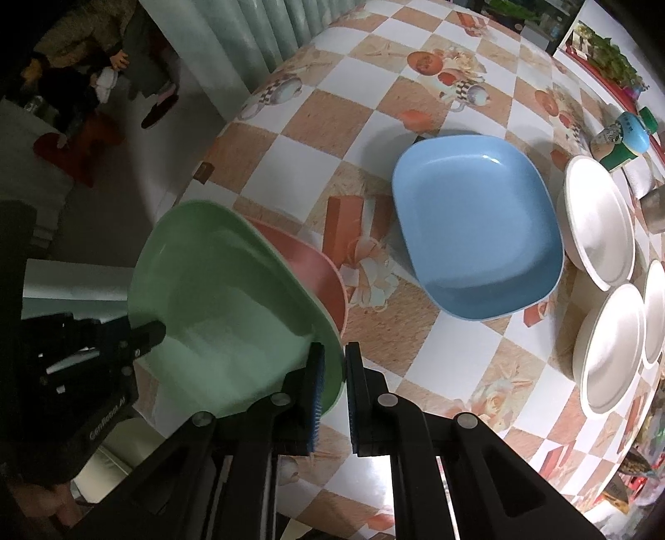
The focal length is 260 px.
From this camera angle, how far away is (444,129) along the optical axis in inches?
7.48

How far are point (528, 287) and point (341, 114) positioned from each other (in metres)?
0.22

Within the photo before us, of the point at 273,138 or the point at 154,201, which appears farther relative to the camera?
the point at 154,201

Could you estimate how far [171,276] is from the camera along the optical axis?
0.15 meters

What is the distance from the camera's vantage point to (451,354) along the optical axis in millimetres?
178

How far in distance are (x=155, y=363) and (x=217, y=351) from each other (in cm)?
6.7

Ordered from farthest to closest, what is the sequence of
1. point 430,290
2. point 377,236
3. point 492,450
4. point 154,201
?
1. point 154,201
2. point 377,236
3. point 430,290
4. point 492,450

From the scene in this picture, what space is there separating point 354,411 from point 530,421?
0.721 feet

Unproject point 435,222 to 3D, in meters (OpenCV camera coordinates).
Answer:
(0.078, -0.047, 0.184)

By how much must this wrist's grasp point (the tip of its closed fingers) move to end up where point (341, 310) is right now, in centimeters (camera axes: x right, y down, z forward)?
(0.3, -1.9, 3.7)

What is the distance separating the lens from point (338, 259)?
0.19 meters

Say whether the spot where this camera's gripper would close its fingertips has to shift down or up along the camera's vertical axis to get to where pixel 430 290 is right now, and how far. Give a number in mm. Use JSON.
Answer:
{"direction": "up", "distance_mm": 32}

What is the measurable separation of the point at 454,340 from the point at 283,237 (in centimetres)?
14.8

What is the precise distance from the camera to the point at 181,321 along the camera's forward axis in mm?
158

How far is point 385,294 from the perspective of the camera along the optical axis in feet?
0.61

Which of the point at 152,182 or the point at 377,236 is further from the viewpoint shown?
the point at 152,182

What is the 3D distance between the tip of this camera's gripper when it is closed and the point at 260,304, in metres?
0.05

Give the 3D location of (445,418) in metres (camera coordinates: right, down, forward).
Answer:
(0.036, 0.044, 0.070)

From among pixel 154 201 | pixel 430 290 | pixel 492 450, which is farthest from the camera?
pixel 154 201

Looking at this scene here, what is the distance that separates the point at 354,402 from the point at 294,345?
6.9 centimetres

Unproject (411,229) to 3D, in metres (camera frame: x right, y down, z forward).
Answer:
(0.057, -0.041, 0.184)

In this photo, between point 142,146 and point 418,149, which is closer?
point 418,149

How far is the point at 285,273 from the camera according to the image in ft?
0.41

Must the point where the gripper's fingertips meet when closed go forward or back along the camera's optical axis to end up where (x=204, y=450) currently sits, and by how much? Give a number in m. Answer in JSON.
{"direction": "back", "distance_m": 0.077}

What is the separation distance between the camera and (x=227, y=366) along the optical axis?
16.0 cm

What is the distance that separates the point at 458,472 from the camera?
0.169 ft

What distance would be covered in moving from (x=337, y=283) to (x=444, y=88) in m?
0.24
